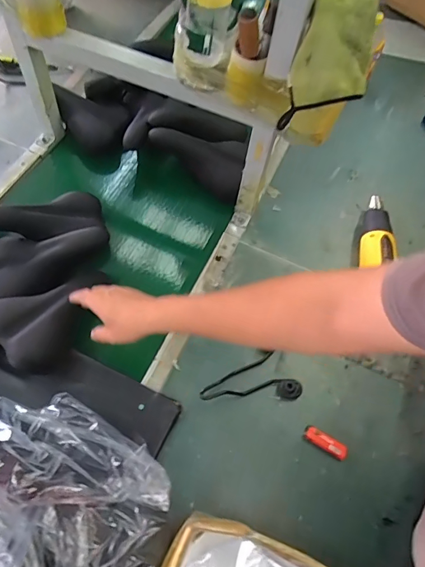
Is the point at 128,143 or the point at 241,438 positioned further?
the point at 128,143

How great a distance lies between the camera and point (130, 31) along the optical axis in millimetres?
1500

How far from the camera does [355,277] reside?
1.518ft

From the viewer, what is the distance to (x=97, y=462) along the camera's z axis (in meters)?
0.58

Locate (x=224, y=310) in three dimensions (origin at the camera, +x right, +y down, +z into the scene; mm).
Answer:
(14, 33, 537)

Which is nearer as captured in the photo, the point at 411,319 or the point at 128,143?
the point at 411,319

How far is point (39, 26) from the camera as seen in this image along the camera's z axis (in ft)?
2.61

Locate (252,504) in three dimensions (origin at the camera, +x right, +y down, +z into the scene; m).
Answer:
(0.064, 0.360, 0.724)

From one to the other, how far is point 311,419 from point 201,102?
0.62 metres

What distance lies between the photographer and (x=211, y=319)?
1.793 ft

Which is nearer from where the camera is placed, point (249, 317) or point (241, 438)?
point (249, 317)

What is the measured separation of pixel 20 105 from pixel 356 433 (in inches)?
46.62

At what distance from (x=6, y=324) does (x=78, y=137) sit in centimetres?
57.3

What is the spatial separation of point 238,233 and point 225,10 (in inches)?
18.01

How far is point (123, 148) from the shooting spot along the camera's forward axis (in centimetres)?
103.5

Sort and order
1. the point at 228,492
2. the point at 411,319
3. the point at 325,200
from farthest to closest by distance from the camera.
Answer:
the point at 325,200 → the point at 228,492 → the point at 411,319

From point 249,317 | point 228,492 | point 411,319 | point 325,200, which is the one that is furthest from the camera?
point 325,200

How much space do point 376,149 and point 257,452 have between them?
817mm

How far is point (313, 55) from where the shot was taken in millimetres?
622

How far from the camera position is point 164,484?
0.64 meters

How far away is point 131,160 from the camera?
1060mm

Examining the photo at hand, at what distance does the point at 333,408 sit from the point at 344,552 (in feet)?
0.72

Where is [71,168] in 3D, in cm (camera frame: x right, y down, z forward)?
(-38.8, -31.8, 114.6)
